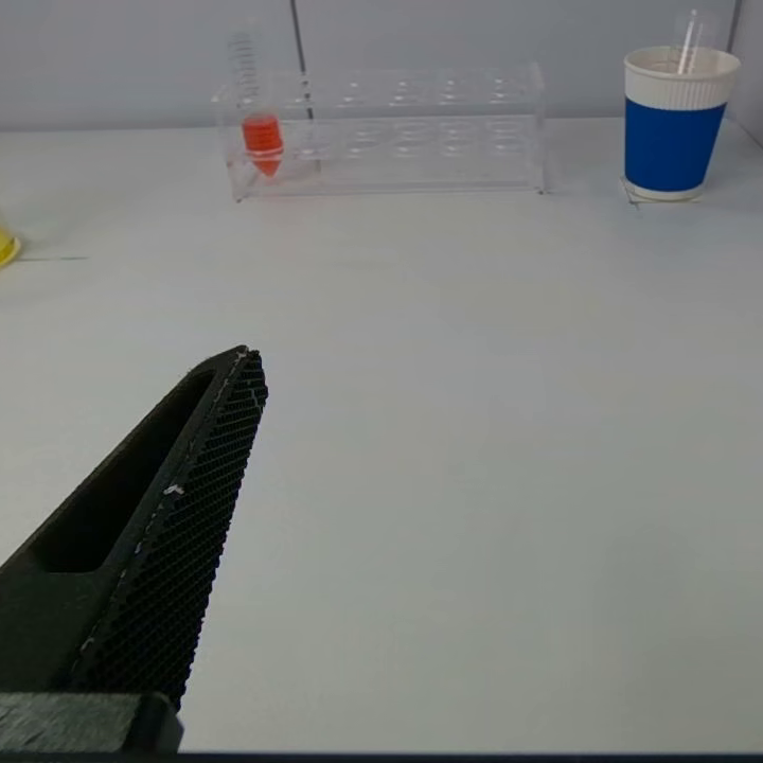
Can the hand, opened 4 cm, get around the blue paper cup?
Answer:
No
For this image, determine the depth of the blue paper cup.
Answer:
45.2 cm
